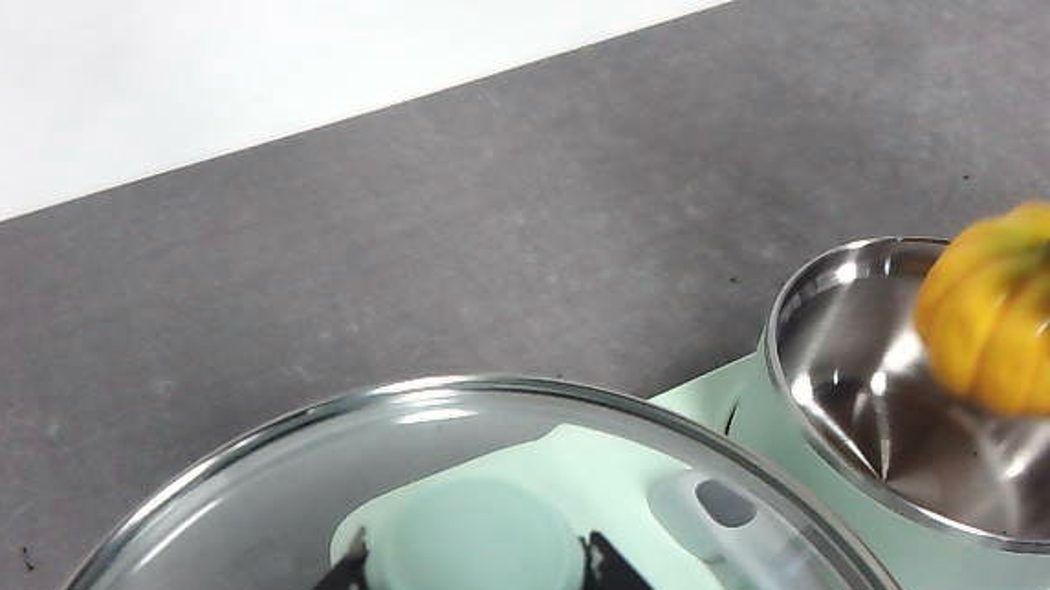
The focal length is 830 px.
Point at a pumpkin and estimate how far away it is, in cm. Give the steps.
Pixel: (983, 303)
Edges: (981, 220), (981, 404)
Apparent span = 404 − 220 = 184 px
Physical span ≈ 7.4 cm
Distance = focal length × physical span / apparent span = 830 × 7.4 / 184 = 33.4 cm
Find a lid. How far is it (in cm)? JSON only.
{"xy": [213, 559], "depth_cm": 16.5}
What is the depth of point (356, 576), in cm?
10.5
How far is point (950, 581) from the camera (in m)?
0.319
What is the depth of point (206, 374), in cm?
50.9
